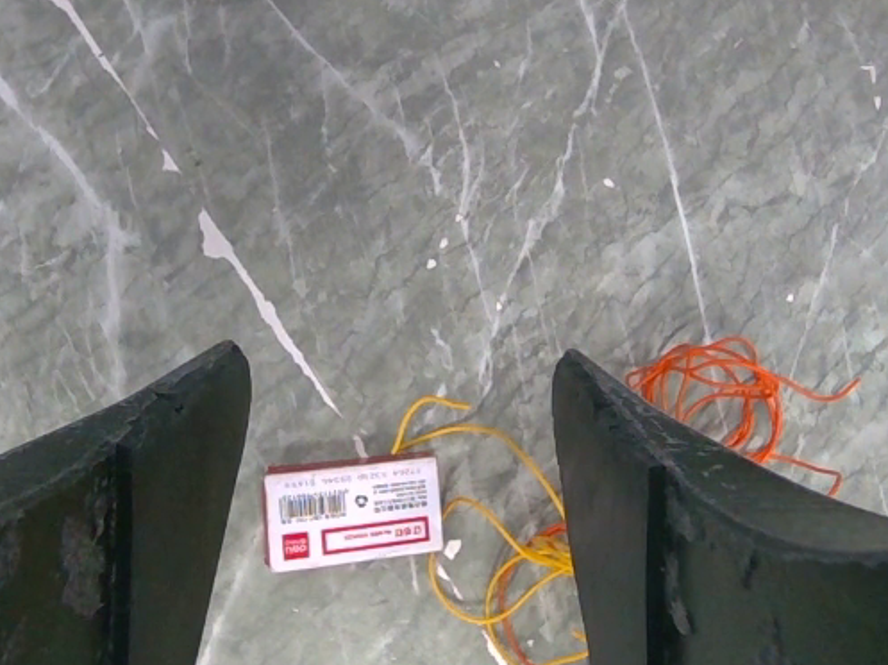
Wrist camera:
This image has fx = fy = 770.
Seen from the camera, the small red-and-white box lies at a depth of 0.304 m.
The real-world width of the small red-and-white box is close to 0.039 m.
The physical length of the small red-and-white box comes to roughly 0.069 m.
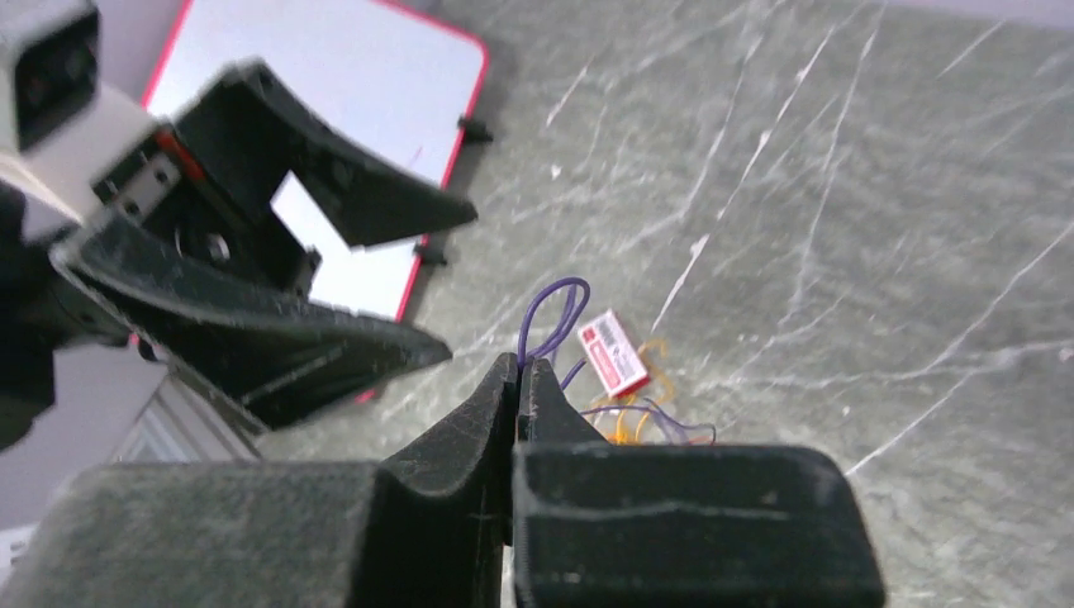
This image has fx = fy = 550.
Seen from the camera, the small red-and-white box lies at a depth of 0.474 m.
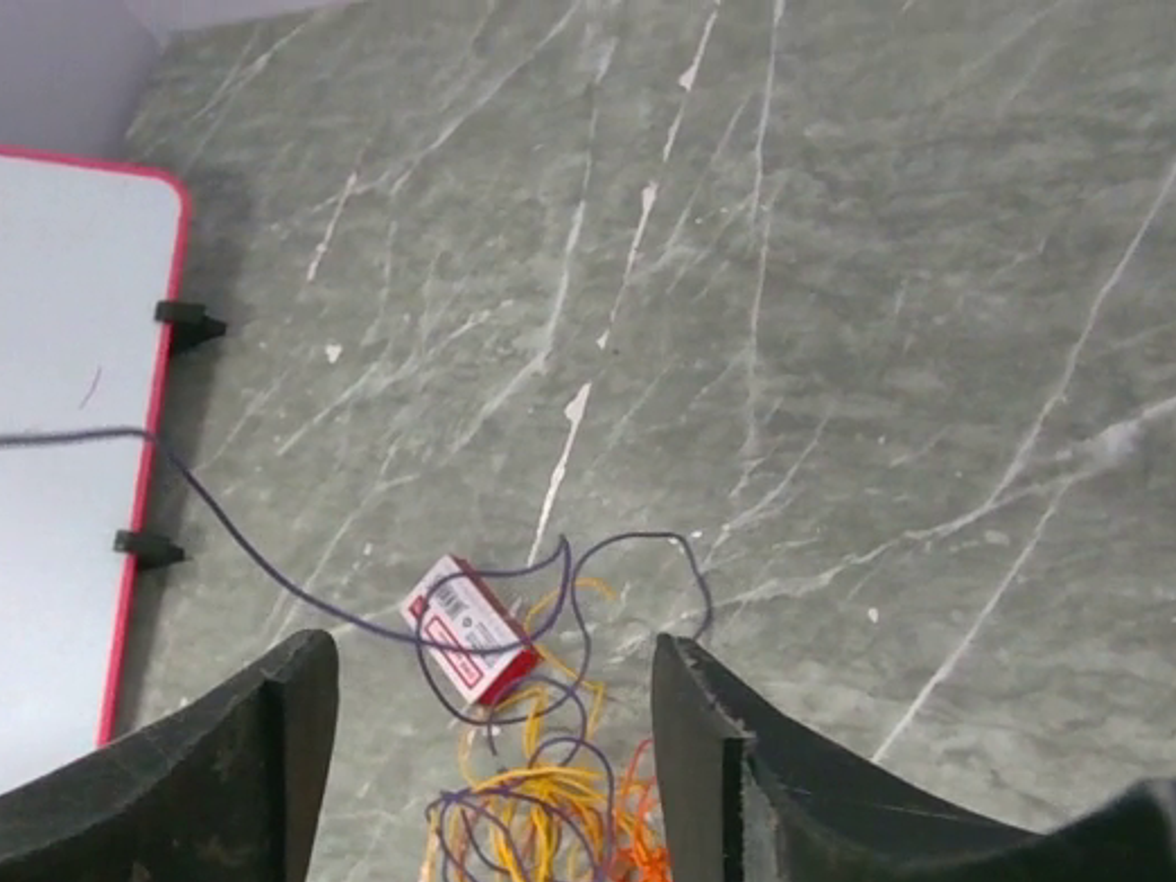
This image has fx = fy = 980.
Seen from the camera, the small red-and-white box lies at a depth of 0.466 m.
